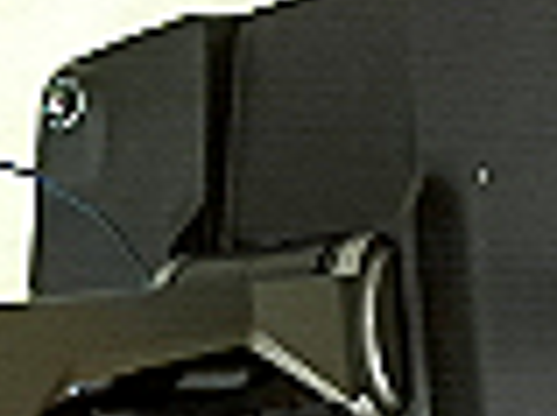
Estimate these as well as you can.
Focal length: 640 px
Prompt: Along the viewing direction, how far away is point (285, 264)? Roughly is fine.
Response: 0.40 meters

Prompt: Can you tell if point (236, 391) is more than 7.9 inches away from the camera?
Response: Yep

